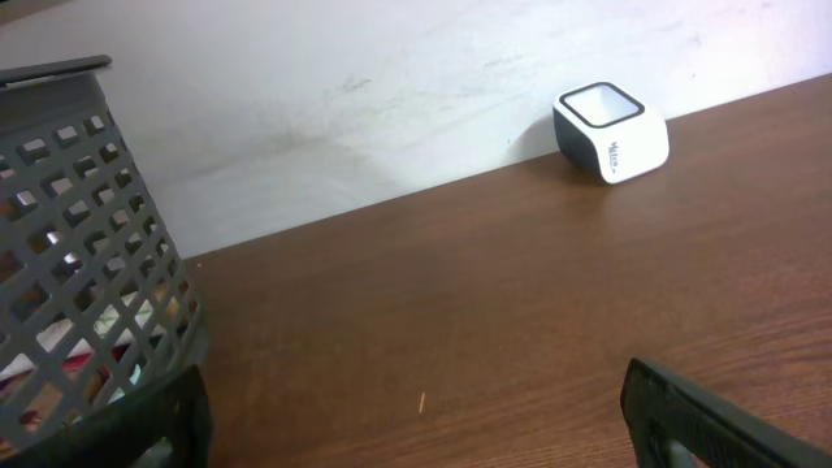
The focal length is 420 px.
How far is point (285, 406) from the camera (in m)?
0.350
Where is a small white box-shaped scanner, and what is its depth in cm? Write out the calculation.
Location: (611, 130)
Edge pixels: (561, 147), (659, 115)
Size in the image = √((659 − 561)² + (147 − 115)²) = 103 px
Physical size ≈ 12.0 cm
Depth = focal length × physical size / size in the image = 420 × 12.0 / 103 = 48.9 cm
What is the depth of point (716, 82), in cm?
58.9
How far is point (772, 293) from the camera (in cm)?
30.7
